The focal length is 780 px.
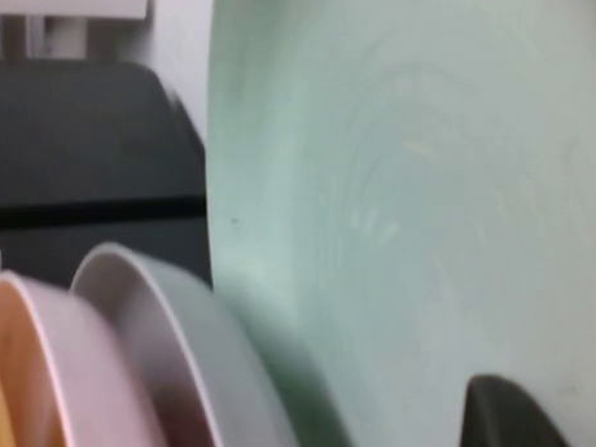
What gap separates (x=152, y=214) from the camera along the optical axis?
1.595 ft

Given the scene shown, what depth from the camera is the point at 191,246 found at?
0.466m

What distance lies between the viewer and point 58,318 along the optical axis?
0.513 ft

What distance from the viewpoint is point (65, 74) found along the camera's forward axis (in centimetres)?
58.8

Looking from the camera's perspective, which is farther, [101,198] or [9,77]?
[9,77]

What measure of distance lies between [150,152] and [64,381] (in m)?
0.405

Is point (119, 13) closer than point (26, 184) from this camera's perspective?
No

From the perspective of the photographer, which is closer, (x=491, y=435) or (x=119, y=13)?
(x=491, y=435)

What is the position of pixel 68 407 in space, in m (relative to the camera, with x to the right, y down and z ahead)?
(-0.039, 0.032, 0.134)

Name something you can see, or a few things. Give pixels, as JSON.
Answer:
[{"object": "grey plate", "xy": [185, 373]}]

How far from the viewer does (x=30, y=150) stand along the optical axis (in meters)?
0.508

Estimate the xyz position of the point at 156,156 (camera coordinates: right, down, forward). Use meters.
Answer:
(-0.096, -0.046, 0.528)

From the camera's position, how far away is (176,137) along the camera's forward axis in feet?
1.807

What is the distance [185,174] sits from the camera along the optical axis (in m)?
0.519

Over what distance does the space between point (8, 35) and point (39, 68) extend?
182 mm

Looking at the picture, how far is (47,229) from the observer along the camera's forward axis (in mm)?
453

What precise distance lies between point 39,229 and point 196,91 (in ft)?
0.731
